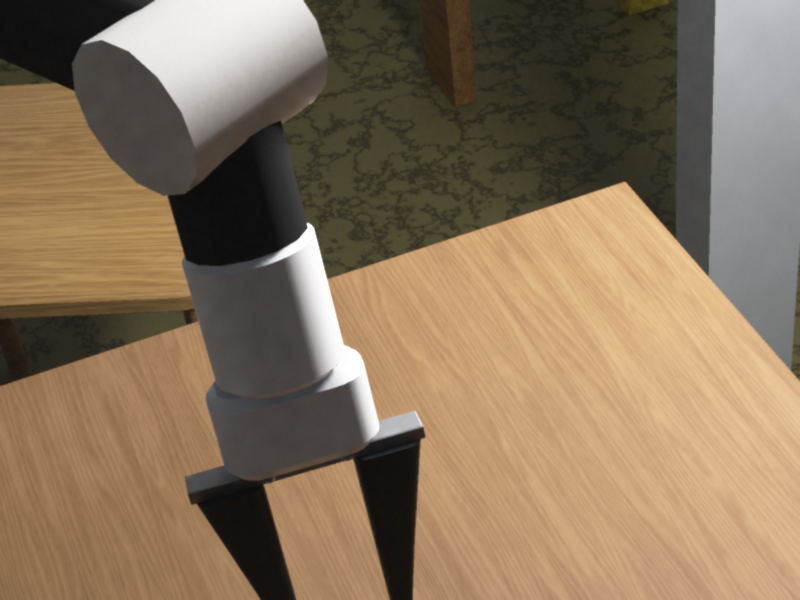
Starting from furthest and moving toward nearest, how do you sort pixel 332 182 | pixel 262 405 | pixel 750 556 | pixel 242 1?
pixel 332 182
pixel 750 556
pixel 262 405
pixel 242 1

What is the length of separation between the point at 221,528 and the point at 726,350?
1.488 feet

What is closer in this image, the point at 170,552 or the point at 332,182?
the point at 170,552

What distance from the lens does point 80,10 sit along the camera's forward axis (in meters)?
0.669

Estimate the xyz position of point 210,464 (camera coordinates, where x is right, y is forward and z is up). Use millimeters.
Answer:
(-114, 1051, -99)

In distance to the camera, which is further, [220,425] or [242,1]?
[220,425]

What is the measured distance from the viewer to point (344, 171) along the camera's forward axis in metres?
2.740

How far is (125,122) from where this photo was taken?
661mm

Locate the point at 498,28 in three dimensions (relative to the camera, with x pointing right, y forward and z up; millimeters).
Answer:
(170, 3014, 469)

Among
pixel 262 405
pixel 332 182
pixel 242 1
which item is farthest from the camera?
pixel 332 182

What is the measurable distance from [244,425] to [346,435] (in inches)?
1.67

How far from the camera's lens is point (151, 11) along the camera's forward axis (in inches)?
25.64

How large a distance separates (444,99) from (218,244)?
2.215 metres

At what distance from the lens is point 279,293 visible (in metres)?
0.684

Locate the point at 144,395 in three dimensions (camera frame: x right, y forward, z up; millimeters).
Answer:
(-162, 1104, -60)

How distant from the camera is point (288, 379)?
0.697 m

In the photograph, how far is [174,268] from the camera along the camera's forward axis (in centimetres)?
185.7

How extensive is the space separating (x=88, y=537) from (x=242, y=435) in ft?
1.110

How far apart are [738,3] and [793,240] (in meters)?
0.357

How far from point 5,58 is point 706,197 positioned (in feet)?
4.447

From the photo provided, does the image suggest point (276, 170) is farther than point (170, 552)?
No

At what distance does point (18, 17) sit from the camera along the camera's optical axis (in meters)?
0.680

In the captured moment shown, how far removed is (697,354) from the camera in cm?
108.4
